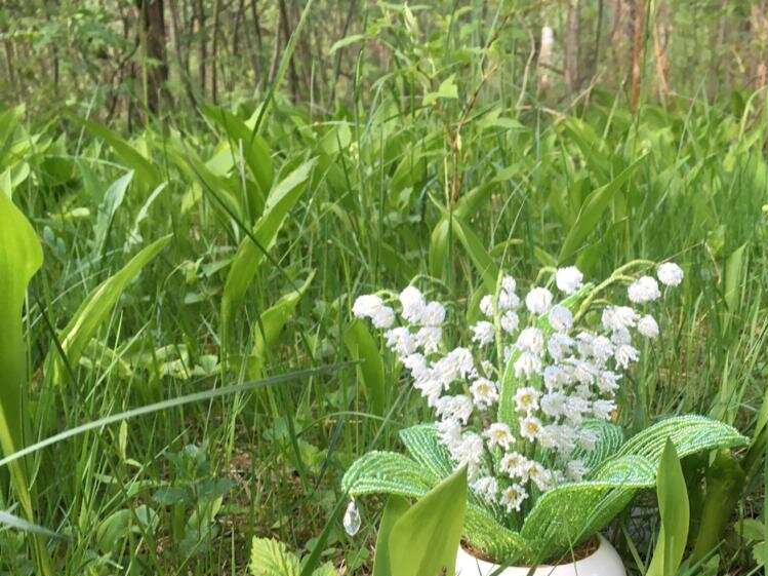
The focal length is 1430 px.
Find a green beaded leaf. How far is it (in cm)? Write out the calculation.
Pixel: (615, 483)
Opposite edges: (527, 541), (714, 420)
Size in the image = sqrt((714 - 527)^2 + (541 - 420)^2) = 223 px
Physical size: about 11.9 cm
Distance from the camera = focal length * physical size / size in the image = 1430 * 11.9 / 223 = 76.3 cm
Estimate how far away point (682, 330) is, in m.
1.063
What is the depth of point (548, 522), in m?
0.754
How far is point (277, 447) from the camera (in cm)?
90.4
